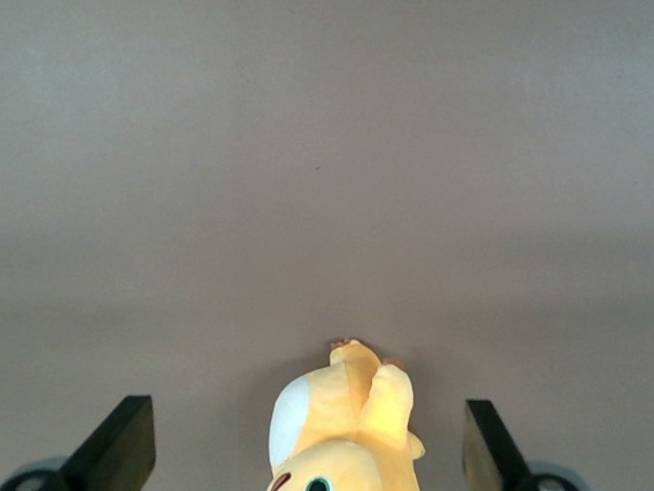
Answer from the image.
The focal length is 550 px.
> What's the z-distance of point <374, 240> from the camera in cm?
53.1
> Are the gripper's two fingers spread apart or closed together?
Spread apart
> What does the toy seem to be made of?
Soft plush fabric
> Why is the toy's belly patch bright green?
It isn't green; the patch is white.
> How do point <112, 382> and the plush toy @ <345, 464> compare, which is closer to the camera?
plush toy @ <345, 464>
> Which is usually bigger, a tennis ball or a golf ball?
A tennis ball
